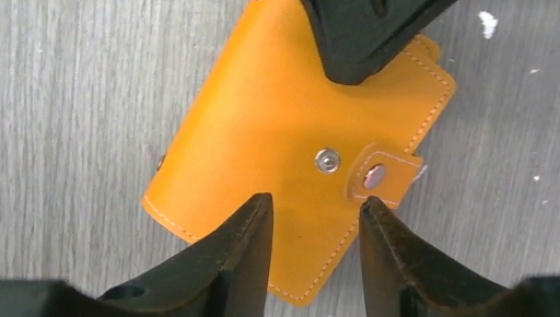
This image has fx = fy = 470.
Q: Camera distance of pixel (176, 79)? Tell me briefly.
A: Somewhere near 182 mm.
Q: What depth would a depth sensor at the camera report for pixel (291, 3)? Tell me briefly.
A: It's 159 mm away.
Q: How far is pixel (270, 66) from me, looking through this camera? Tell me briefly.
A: Roughly 163 mm.
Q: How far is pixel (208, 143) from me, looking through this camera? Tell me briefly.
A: Somewhere near 169 mm.
